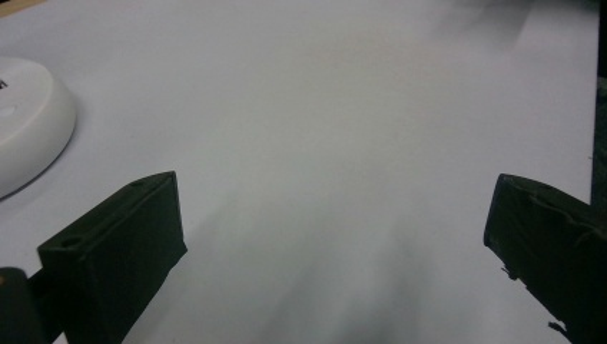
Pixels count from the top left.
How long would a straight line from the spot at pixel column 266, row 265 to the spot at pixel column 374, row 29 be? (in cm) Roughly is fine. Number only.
25
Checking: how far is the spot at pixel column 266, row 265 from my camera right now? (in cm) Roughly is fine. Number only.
15
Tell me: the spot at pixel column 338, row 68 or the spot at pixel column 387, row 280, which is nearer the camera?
spot at pixel column 387, row 280
